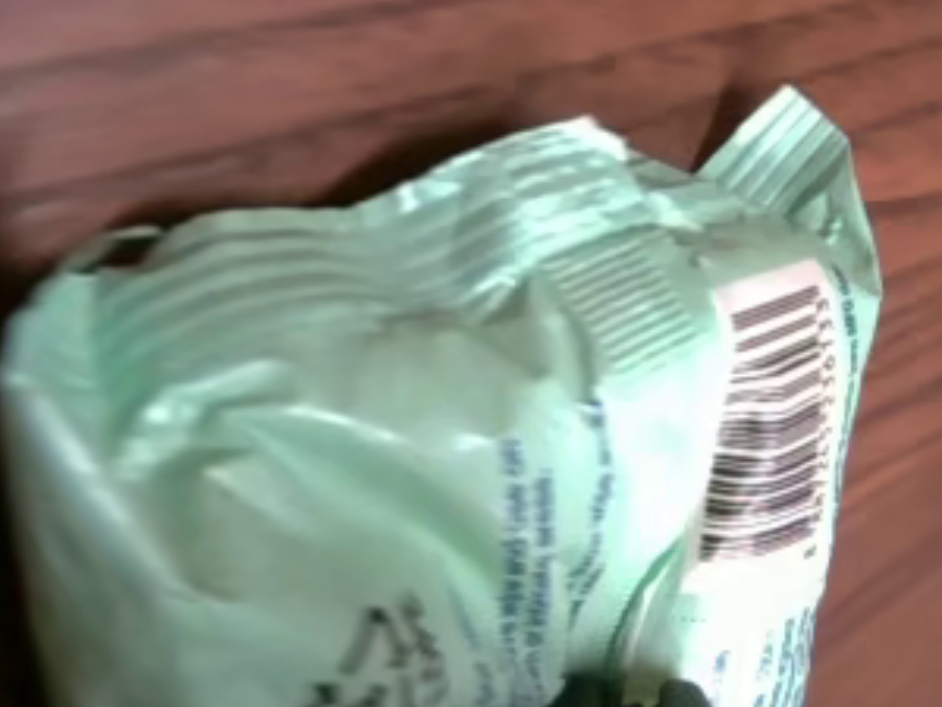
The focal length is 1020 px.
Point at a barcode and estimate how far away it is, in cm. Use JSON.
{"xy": [774, 454], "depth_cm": 8.9}
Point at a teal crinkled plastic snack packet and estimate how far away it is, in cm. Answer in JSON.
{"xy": [422, 438], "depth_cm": 6.4}
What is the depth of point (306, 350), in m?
0.06
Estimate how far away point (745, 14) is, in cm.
9.4
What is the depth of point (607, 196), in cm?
7.9
